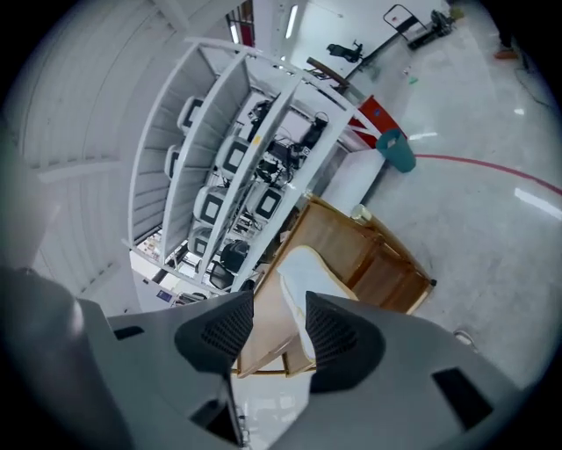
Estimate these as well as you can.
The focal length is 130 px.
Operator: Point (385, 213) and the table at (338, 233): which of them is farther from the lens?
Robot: point (385, 213)
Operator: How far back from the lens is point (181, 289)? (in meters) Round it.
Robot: about 3.79 meters
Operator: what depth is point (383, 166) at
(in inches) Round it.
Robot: about 38 inches
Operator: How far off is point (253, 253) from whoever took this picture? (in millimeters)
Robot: about 1215 millimeters
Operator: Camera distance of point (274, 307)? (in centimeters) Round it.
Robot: about 38 centimeters
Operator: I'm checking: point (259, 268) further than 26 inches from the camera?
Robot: yep
